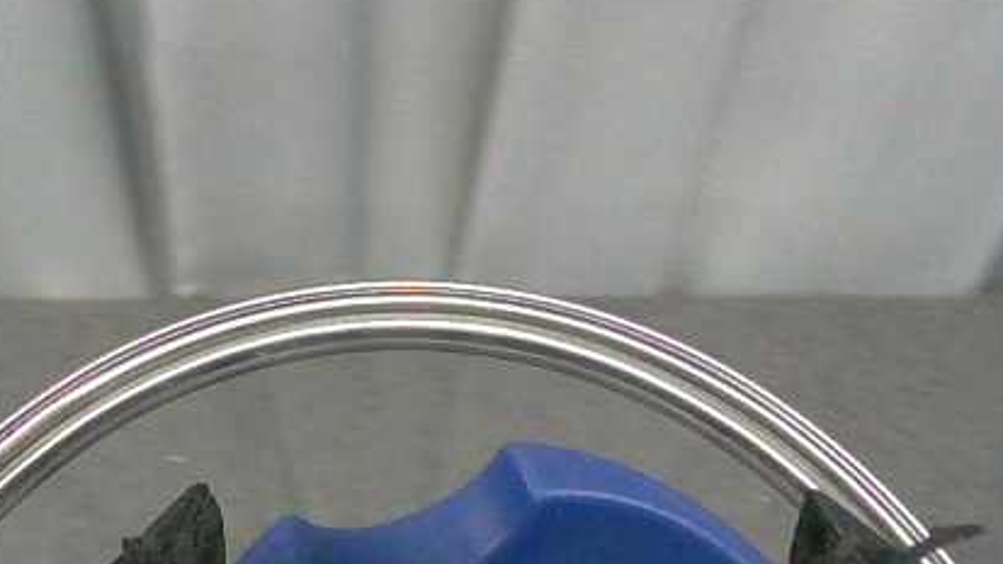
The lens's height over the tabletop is 0.29 metres.
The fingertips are 0.21 metres off the tabletop.
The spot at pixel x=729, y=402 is 0.19 metres above the tabletop.
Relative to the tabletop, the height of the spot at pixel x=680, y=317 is 0.00 metres.
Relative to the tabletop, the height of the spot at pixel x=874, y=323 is 0.00 metres.
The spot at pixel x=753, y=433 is 0.19 metres above the tabletop.
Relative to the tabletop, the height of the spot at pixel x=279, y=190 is 0.06 metres.
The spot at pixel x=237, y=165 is 0.07 metres above the tabletop.
